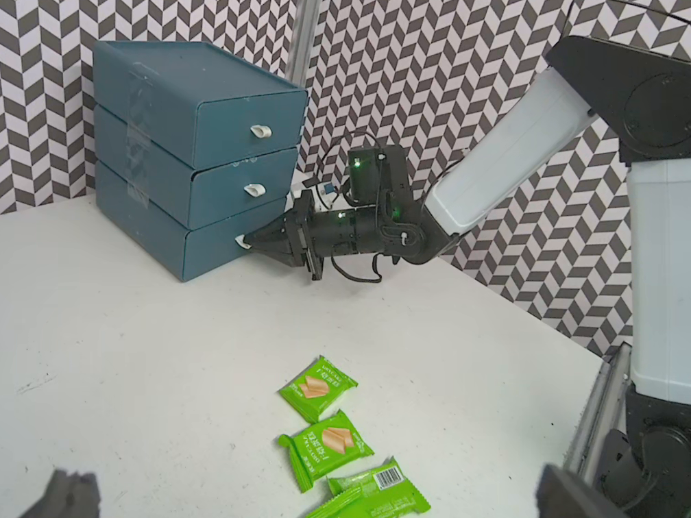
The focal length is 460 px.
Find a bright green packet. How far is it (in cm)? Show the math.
Pixel: (321, 447)
Opposite edges: (291, 464), (356, 431)
Size in pixels = √((356 − 291)² + (464 − 431)²) = 73 px
Real size ≈ 7.2 cm
Depth = focal length × real size ÷ size in pixels = 460 × 7.2 ÷ 73 = 45.4 cm
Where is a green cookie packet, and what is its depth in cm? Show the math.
Pixel: (317, 388)
Opposite edges: (295, 408), (338, 370)
Size in pixels = √((338 − 295)² + (408 − 370)²) = 57 px
Real size ≈ 6.4 cm
Depth = focal length × real size ÷ size in pixels = 460 × 6.4 ÷ 57 = 51.6 cm
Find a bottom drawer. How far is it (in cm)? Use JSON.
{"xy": [189, 251], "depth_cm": 57.4}
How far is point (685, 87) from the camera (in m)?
0.333
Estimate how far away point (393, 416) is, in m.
0.495
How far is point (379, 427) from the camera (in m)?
0.480
